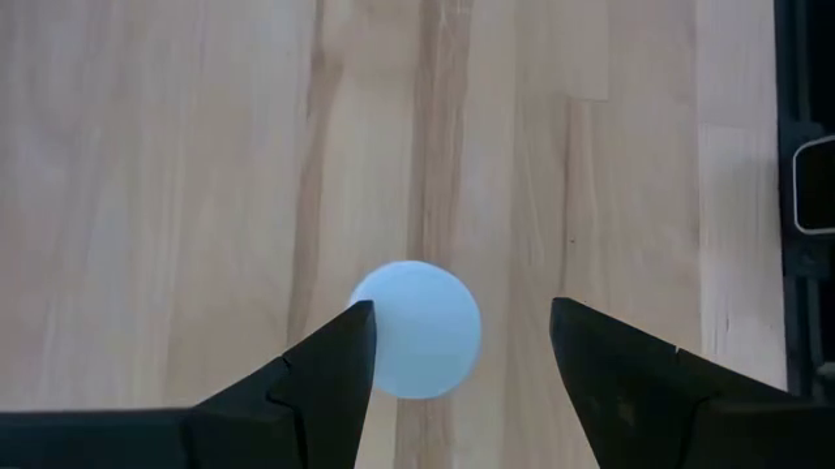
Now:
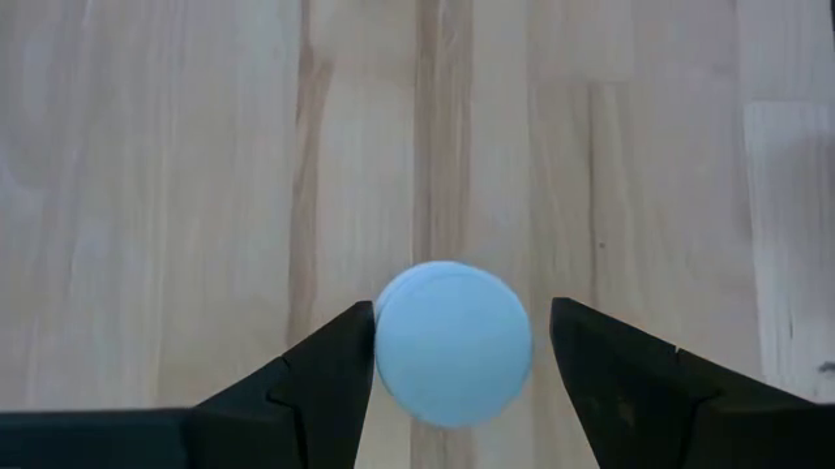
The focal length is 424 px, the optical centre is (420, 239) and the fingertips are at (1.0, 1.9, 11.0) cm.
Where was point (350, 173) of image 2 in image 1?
[353, 170]
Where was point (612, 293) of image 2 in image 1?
[579, 284]
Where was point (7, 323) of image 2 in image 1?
[22, 302]
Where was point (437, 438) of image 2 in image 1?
[420, 410]
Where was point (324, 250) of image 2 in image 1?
[325, 239]
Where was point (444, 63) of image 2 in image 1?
[442, 71]
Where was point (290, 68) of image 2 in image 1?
[302, 68]
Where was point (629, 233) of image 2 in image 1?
[596, 232]
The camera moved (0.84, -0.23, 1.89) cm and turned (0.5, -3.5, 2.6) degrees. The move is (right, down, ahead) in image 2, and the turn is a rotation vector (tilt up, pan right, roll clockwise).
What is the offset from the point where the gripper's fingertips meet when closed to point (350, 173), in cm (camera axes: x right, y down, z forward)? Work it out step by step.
Same point in image 1: (353, 170)
Lens distortion: small
Corrected for the turn = (353, 170) rotated by (-0.5, 3.5, -2.6) degrees = (376, 177)
Shift in x = 376 − 350 = 26 px
Pixels from centre = 376 − 420 = -44 px
Depth = (focal length × move right − pixels from centre × move ahead) ÷ shift = (424 × 0.84 − (-44) × 1.89) ÷ 26 = (356.16 − (-83.16)) ÷ 26 = 439.32 ÷ 26 = 16.9 cm
Right of the camera = (x − centre x) × depth ÷ focal length = (350 − 420) × 16.9 ÷ 424 = -2.8 cm
Down from the camera = (y − centre y) × depth ÷ focal length = (173 − 239) × 16.9 ÷ 424 = -2.6 cm
From the fingertips = (right, down, depth) − fingertips = (-2.8, -2.6, 16.9) − (1.0, 1.9, 11.0) = (-3.8, -4.5, 5.9) cm
Would the fingertips close on that exact spot? no
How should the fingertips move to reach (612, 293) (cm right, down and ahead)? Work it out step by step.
Same point in image 1: (579, 284)
Lens distortion: small, but the point shifts too little to triangulate reliably
Estimated depth ≈ 16.6 cm
Right of the camera = (x − centre x) × depth ÷ focal length = (612 − 420) × 16.6 ÷ 424 = 7.5 cm
Down from the camera = (y − centre y) × depth ÷ focal length = (293 − 239) × 16.6 ÷ 424 = 2.1 cm
From the fingertips = (right, down, depth) − fingertips = (7.5, 2.1, 16.6) − (1.0, 1.9, 11.0) = (6.5, 0.2, 5.6) cm
Would the fingertips close on that exact spot? no
